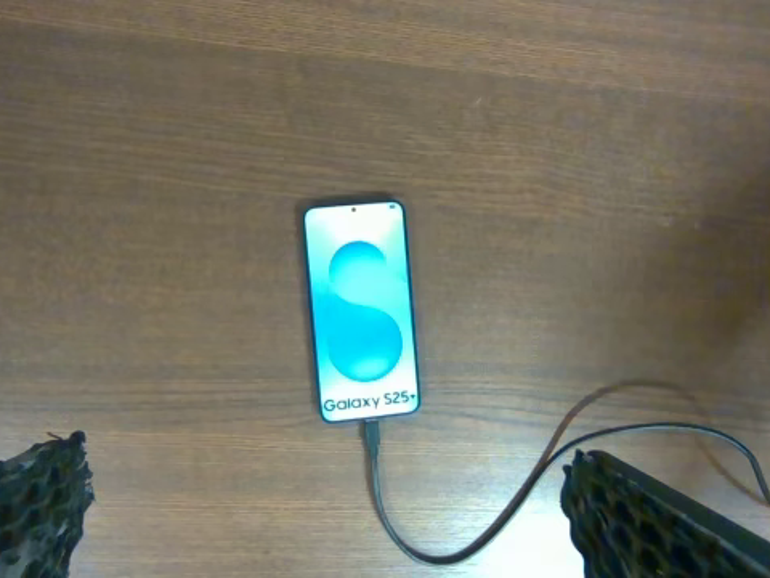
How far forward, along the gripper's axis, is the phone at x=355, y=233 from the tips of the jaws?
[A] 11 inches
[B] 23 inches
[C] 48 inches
A
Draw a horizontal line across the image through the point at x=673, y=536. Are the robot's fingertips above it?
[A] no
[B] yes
B
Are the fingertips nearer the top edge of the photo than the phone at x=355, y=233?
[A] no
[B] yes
A
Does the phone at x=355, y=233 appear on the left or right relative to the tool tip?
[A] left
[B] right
B
